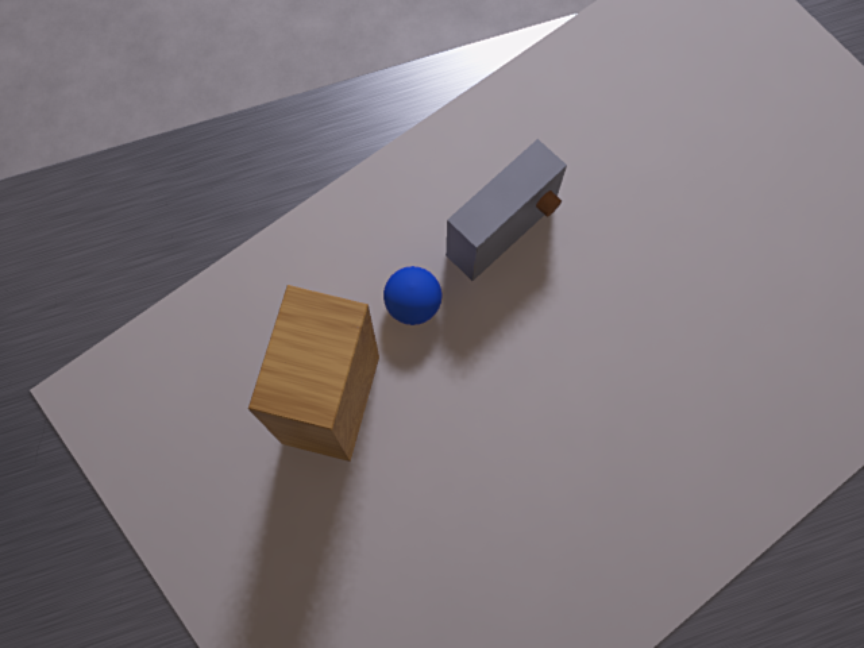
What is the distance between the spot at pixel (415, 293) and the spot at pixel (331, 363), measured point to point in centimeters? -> 12.2 cm.
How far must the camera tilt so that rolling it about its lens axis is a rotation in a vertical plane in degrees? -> 73°.
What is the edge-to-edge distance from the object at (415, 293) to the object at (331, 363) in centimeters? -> 2.6 cm.
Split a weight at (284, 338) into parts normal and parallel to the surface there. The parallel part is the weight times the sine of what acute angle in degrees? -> 0°.
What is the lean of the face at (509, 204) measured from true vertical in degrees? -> 89°.
